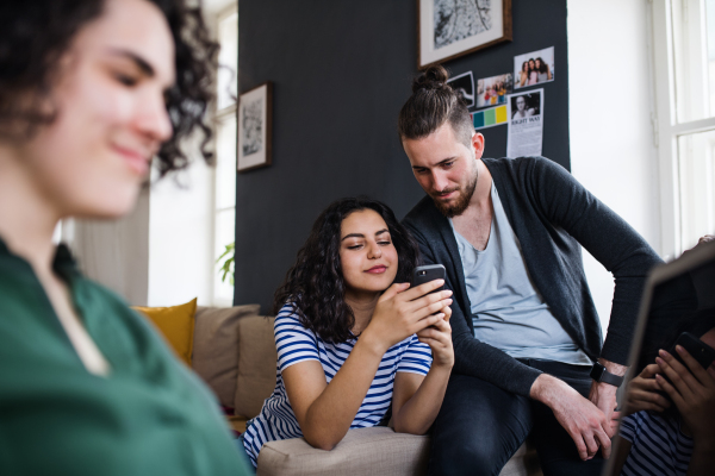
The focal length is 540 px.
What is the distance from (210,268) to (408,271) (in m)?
3.43

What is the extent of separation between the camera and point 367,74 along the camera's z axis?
8.76 feet

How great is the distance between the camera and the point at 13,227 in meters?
0.39

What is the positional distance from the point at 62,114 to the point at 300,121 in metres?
2.80

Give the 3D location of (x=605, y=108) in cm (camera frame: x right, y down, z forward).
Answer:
(88, -46, 192)

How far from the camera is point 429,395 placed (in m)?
1.38

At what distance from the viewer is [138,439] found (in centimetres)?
34

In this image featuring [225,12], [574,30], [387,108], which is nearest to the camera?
[574,30]

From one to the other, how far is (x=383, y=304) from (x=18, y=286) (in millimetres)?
1016

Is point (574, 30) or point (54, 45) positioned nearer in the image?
point (54, 45)

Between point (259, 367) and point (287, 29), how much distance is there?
1.98 m

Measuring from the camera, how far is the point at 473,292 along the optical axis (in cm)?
170

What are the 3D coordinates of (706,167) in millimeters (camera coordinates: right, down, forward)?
(1190, -242, 1858)

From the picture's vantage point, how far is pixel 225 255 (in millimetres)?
4336

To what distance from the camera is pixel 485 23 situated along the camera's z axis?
6.78ft

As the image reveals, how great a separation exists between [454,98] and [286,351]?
0.94m

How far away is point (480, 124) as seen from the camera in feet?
6.92

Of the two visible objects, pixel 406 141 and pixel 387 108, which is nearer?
pixel 406 141

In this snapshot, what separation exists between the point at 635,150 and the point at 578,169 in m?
0.26

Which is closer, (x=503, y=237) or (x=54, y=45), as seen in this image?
(x=54, y=45)

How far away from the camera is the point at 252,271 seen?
3.44 metres

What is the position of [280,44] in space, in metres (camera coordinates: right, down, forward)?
(-0.47, -1.18, 3.32)

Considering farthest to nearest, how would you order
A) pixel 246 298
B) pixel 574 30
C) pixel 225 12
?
pixel 225 12 > pixel 246 298 > pixel 574 30
